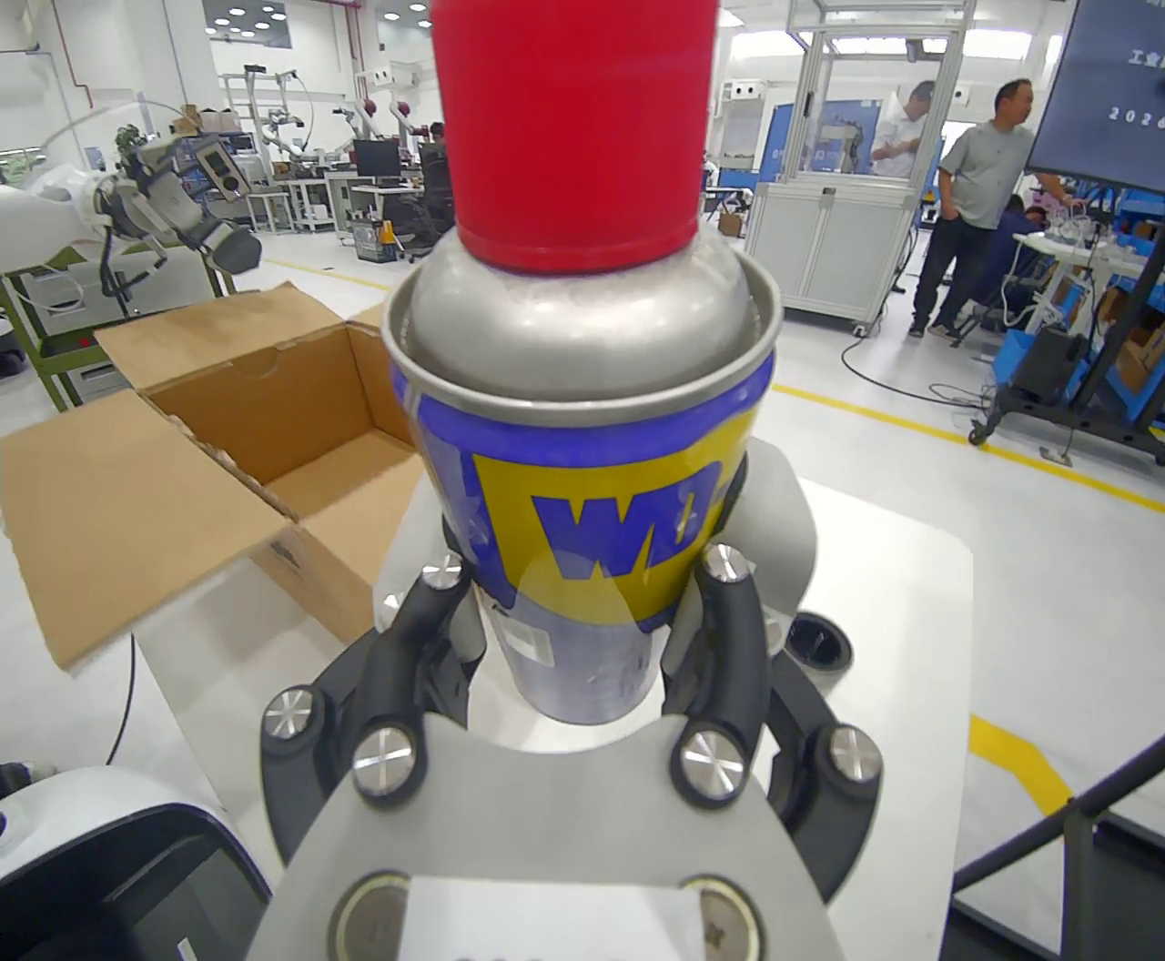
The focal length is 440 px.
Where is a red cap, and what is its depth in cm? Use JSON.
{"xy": [576, 108], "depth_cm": 4.6}
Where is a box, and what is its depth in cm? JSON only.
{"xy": [257, 435], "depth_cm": 48.6}
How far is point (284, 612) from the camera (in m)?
0.390
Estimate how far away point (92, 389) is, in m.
1.514
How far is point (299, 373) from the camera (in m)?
0.500
